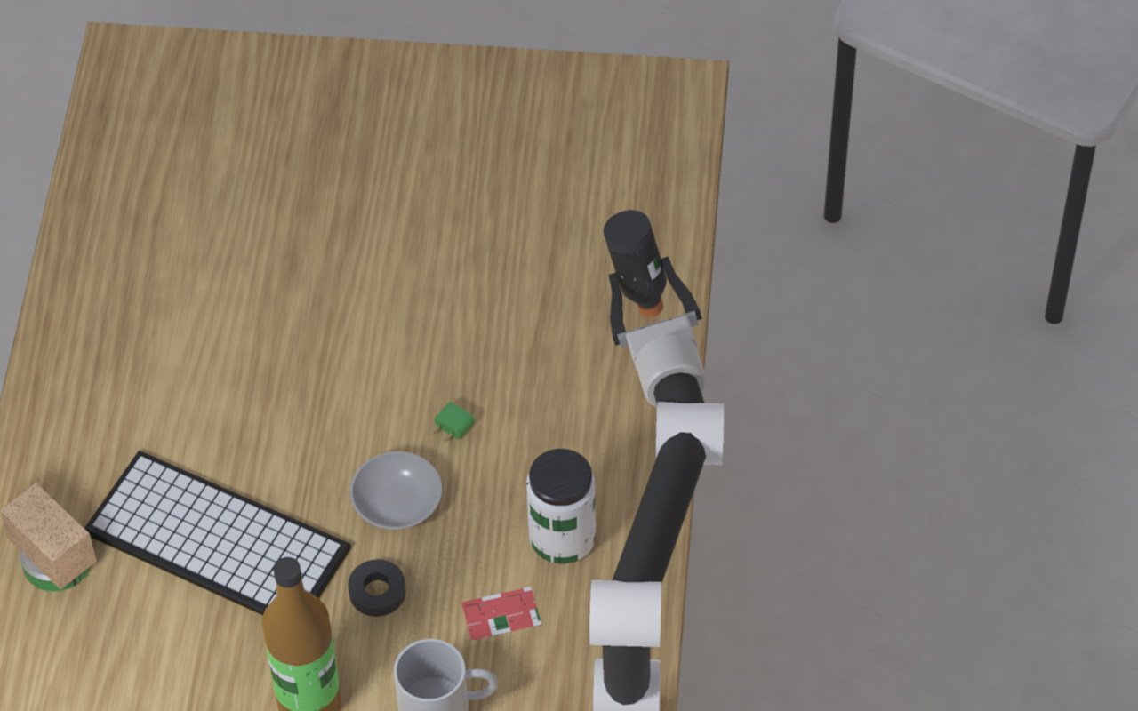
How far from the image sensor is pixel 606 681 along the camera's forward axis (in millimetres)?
3550

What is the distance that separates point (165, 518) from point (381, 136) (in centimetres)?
65.0

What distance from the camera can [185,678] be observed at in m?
3.780

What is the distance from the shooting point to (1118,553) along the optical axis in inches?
181.54

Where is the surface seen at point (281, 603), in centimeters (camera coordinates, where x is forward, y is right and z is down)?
(355.2, -31.9, 27.5)

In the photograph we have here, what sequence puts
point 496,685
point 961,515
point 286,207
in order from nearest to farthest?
point 496,685
point 286,207
point 961,515

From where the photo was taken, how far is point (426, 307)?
4.082 m

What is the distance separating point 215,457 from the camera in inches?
155.79

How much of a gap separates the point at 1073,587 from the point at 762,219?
0.789 meters

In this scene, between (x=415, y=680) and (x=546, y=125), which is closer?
(x=415, y=680)

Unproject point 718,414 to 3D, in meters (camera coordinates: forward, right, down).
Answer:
(3.544, 0.166, 0.066)

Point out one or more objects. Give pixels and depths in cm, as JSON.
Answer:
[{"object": "bowl", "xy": [396, 490], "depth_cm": 392.1}, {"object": "mug", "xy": [436, 678], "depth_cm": 377.0}]

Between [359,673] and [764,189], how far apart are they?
1480 millimetres

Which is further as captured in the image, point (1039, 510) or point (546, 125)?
point (1039, 510)

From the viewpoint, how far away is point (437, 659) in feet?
12.256

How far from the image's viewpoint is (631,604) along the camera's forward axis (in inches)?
132.37

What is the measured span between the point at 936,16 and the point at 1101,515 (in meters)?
0.763

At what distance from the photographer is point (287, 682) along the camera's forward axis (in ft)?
11.982
